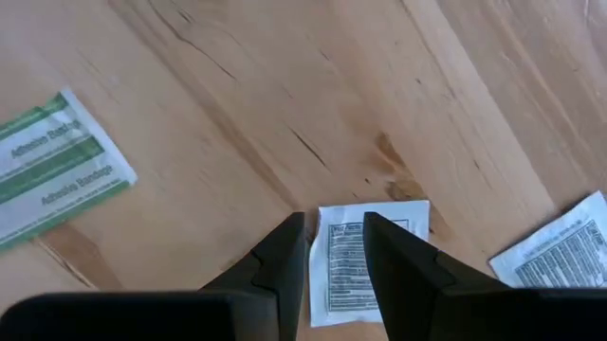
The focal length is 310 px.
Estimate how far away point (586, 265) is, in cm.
15.9
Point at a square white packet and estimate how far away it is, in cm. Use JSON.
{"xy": [347, 264], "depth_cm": 14.8}
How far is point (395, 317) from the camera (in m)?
0.078
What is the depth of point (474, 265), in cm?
15.4
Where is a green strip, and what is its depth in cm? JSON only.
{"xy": [57, 170], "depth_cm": 12.7}
